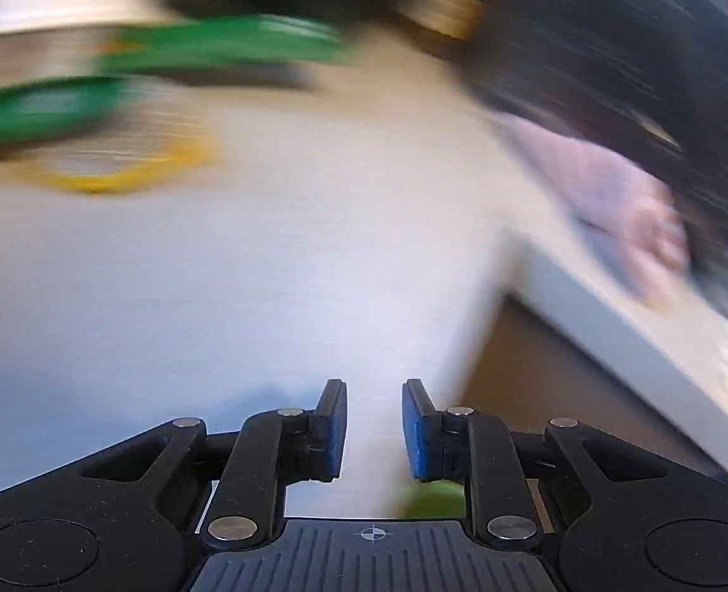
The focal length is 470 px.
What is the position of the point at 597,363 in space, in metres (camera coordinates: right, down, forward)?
(0.228, 0.067, 0.423)

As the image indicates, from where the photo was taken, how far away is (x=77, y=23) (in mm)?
199

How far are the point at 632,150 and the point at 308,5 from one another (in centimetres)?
34.6

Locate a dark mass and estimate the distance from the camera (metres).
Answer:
(655,49), 0.347 metres

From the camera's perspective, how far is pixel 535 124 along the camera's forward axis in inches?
17.80

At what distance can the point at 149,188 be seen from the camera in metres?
0.238

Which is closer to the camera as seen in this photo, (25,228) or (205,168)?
(25,228)

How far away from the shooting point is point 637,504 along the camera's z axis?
0.060m

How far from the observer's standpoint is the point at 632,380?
1.311ft

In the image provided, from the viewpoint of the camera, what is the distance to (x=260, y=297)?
0.230m

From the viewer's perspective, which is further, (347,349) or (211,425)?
(347,349)

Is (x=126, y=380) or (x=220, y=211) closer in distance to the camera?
(x=126, y=380)

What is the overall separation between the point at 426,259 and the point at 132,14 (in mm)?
242

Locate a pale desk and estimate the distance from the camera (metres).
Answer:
[256,264], 0.241 metres

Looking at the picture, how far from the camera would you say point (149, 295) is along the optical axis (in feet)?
0.668

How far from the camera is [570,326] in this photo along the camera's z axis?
1.307 feet

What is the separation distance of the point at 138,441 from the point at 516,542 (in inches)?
2.78

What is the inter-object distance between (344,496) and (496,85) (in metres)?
0.448

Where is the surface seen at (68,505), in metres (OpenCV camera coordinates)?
(-0.046, 0.033, 0.059)
